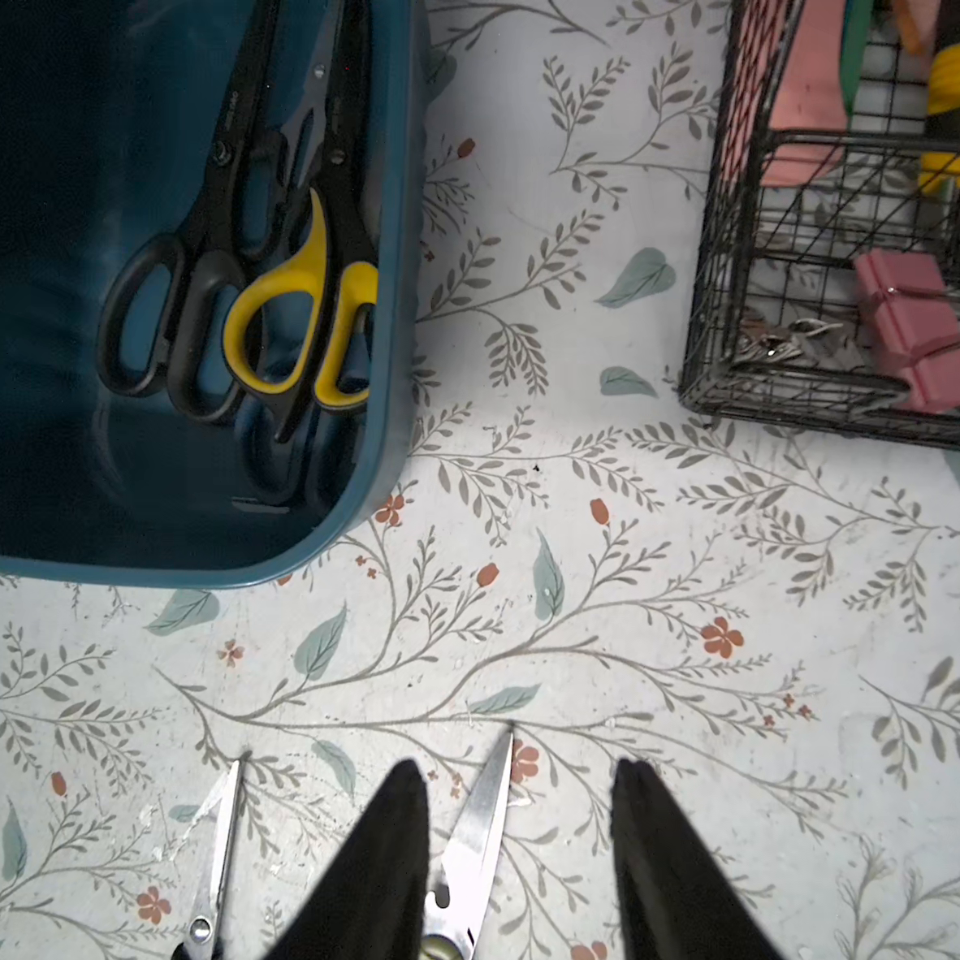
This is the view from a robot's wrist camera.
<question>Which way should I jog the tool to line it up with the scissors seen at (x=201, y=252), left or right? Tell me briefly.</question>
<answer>From what I can see, left.</answer>
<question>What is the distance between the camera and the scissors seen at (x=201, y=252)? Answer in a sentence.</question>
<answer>It's about 8.9 in away.</answer>
